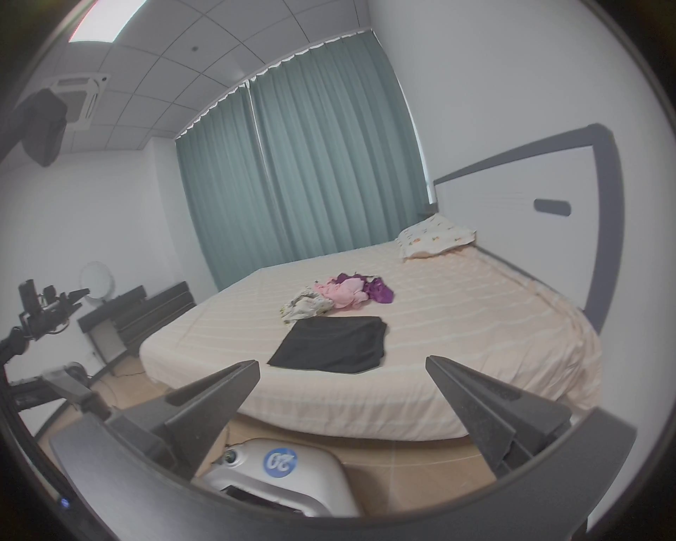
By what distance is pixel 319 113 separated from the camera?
1.576 m

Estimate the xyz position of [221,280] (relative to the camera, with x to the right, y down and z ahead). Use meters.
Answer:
(-1.887, 0.143, 2.675)

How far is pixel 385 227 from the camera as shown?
1.901m

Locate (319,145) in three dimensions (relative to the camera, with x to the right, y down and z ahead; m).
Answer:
(-0.193, -1.339, 1.715)

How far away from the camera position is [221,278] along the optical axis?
2664mm

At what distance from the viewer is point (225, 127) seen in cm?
179.8

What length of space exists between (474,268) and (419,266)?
26.6 cm

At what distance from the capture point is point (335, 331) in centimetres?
53.5

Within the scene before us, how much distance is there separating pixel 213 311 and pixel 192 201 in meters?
2.375

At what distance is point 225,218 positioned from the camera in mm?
2265

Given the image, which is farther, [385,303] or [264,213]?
[264,213]

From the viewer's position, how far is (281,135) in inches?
68.53

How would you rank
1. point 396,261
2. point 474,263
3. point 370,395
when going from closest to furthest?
point 370,395
point 474,263
point 396,261

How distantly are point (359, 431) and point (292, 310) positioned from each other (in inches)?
18.07

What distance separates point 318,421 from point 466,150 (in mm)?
1314

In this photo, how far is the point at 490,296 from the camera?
1.592ft

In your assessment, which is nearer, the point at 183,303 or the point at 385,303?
the point at 385,303

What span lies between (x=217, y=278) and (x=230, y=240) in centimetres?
78.1

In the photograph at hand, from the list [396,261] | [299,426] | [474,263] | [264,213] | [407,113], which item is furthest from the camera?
[264,213]

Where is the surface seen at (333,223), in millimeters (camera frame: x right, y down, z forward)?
(-40, -531, 1998)

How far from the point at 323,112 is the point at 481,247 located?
6.425 ft

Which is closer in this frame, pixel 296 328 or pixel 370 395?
pixel 370 395

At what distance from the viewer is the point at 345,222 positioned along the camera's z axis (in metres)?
1.966
